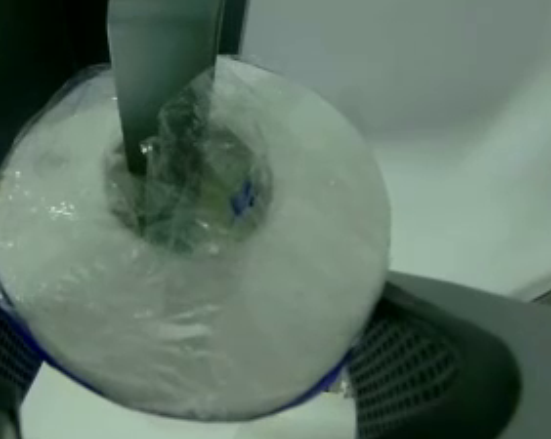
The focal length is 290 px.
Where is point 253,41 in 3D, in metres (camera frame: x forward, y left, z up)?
(0.113, 0.007, 0.076)

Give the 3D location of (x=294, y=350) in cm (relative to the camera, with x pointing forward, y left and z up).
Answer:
(8.0, -0.6, -3.4)

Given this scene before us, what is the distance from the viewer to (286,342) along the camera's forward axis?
0.262 ft

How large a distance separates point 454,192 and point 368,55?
15.6cm

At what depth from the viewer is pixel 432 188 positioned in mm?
224

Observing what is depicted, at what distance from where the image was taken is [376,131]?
0.167 metres

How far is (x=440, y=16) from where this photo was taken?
107mm

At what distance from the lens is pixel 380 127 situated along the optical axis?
0.541ft

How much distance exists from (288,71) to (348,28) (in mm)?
34

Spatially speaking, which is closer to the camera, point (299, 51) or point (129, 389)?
point (129, 389)

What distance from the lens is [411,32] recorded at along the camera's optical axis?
113 millimetres

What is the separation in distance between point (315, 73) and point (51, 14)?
122mm

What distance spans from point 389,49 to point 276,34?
0.054 metres

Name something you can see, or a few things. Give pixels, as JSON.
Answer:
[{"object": "new toilet paper roll", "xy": [184, 242]}]

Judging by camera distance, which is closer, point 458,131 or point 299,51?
point 299,51

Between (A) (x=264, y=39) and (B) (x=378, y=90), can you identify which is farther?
(B) (x=378, y=90)

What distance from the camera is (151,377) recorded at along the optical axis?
0.070m

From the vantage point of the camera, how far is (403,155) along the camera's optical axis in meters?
0.188
